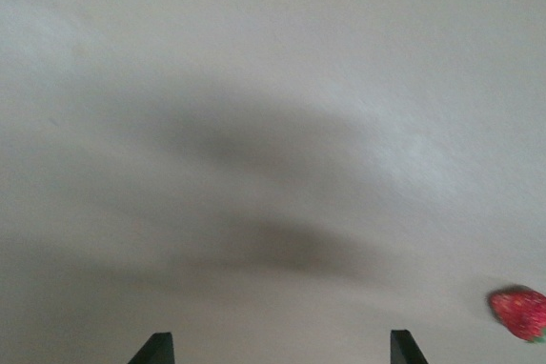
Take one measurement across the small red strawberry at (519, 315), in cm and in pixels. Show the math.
Actual span: about 3.0 cm
Opposite edges: (507, 328), (541, 295)
Span in pixels = sqrt((541 - 507)^2 + (328 - 295)^2) = 47 px
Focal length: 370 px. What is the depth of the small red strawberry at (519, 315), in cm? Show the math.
Distance from the camera = focal length * actual span / span in pixels = 370 * 3.0 / 47 = 23.6 cm
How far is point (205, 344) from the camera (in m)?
0.257
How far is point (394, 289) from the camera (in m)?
0.246
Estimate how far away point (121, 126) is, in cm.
23.3
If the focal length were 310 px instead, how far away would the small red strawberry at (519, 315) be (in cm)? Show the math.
Distance from the camera = focal length * actual span / span in pixels = 310 * 3.0 / 47 = 19.8 cm
